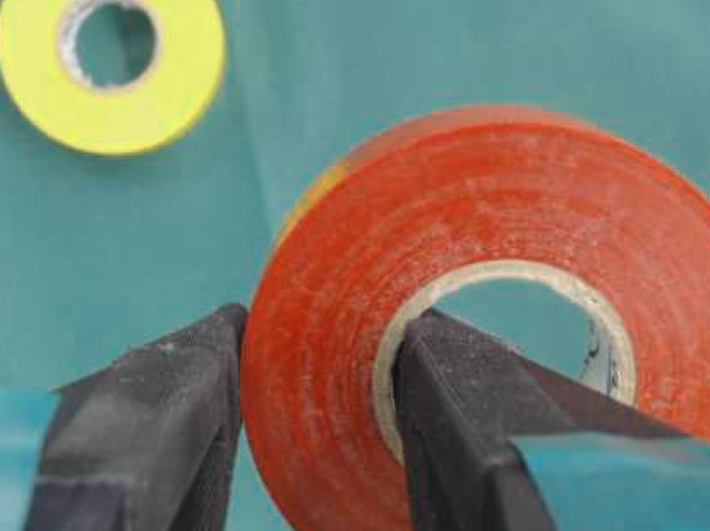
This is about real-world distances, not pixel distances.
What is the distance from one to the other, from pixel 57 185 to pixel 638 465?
330mm

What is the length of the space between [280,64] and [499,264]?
257 mm

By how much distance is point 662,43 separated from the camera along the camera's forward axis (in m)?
0.394

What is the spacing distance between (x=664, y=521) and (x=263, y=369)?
3.17 inches

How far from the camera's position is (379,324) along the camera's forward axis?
0.149 meters

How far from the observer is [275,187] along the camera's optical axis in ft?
1.279

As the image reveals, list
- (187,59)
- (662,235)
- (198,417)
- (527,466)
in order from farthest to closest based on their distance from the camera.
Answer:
(187,59), (662,235), (198,417), (527,466)

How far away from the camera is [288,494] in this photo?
156 mm

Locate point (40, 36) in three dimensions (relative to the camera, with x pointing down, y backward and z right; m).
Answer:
(-0.077, -0.366, -0.106)

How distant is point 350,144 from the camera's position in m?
0.390

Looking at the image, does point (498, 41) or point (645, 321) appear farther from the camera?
point (498, 41)

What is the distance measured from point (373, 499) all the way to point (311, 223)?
0.138ft

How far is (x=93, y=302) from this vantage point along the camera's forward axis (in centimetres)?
38.9

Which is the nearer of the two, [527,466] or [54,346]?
[527,466]

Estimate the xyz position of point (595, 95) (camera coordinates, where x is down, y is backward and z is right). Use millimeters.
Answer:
(-61, -394, 86)

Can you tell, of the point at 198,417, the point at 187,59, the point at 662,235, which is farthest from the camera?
the point at 187,59

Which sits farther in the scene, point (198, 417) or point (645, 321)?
point (645, 321)

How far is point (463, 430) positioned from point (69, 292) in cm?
30.9

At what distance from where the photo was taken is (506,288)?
1.294ft

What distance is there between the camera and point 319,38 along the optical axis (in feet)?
1.273

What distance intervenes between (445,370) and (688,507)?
4.9 centimetres

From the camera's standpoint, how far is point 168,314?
0.390 metres

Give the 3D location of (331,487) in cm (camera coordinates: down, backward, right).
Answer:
(3.2, -15.6, -0.3)
